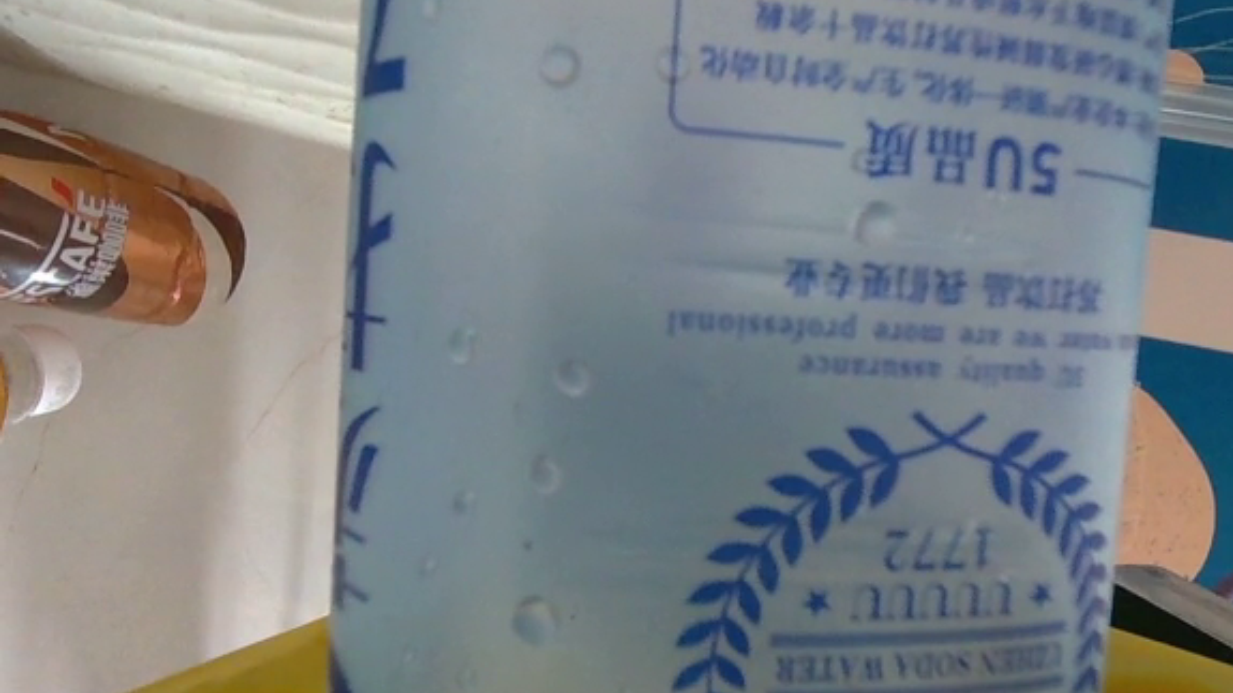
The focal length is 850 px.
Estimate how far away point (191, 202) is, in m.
0.30
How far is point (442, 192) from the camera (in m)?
0.05
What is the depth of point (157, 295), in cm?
28.7
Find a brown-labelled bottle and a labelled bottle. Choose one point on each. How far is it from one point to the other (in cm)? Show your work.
Brown-labelled bottle: pixel (97, 249), depth ~ 25.9 cm
Labelled bottle: pixel (751, 348), depth ~ 5.5 cm
Offset in the image plane ~ 18.9 cm
Depth offset = 25.9 - 5.5 = 20.4 cm
Straight-line distance = sqrt(offset in the image plane**2 + depth offset**2) = sqrt(18.9**2 + 20.4**2) = 27.8 cm
